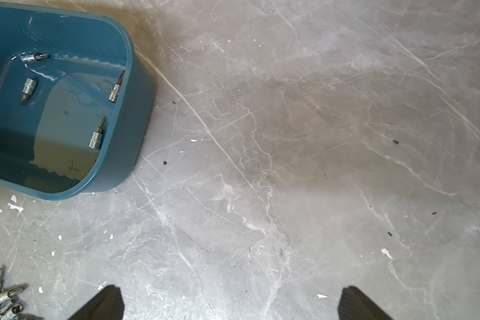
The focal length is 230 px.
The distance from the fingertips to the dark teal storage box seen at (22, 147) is 331 mm.
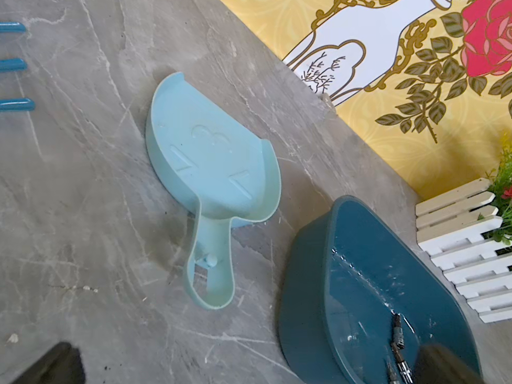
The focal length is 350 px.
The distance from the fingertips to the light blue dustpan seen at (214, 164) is 244 mm.
